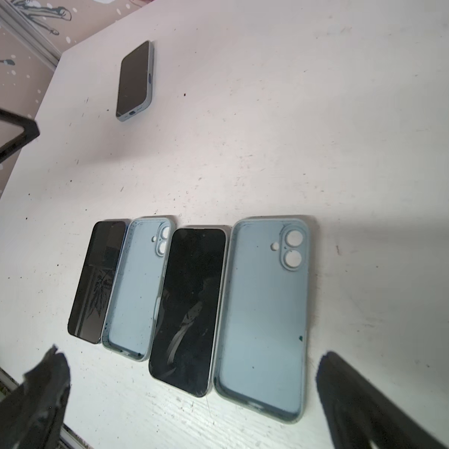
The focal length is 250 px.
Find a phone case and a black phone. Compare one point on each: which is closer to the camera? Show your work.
Phone case: pixel (260, 365), depth ≈ 21.2 cm
Black phone: pixel (182, 345), depth ≈ 24.8 cm
Compare the depths: 21.2 < 24.8
Answer: phone case
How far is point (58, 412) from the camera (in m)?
0.088
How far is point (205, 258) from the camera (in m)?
0.263
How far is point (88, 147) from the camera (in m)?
0.476
